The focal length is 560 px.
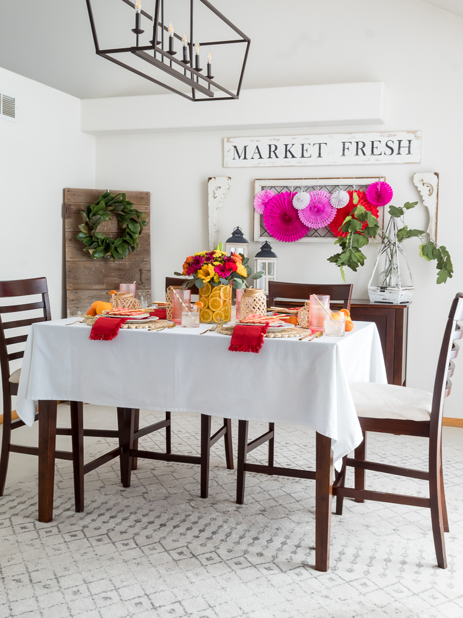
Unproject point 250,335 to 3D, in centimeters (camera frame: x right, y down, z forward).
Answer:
(7, 10, 214)

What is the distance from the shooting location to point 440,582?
6.81 ft

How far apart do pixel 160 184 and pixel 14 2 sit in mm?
1953

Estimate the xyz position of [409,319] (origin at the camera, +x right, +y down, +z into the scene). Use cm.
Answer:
(135, 8, 425)

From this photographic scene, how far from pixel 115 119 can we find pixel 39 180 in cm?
86

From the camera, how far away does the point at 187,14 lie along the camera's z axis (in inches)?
180

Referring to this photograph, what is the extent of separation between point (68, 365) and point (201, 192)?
262cm

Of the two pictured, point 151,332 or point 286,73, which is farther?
point 286,73

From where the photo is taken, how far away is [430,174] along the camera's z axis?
410cm

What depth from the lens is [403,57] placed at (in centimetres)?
415

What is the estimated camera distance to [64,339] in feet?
7.94

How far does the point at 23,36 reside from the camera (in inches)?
191

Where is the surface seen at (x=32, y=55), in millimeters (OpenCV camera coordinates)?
(-1729, -2195, 4887)

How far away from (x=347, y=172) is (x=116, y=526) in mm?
3067

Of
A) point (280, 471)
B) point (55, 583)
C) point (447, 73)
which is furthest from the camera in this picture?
point (447, 73)

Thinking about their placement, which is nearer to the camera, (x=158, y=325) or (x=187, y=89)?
(x=158, y=325)

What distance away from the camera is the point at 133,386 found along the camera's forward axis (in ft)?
7.76

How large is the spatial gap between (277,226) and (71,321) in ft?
7.43

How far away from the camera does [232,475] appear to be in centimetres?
311

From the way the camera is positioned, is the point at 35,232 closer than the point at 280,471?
No

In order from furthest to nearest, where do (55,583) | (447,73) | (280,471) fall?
1. (447,73)
2. (280,471)
3. (55,583)

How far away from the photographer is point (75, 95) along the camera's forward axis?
16.2 ft

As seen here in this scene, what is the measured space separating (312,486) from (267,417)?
1.02 m
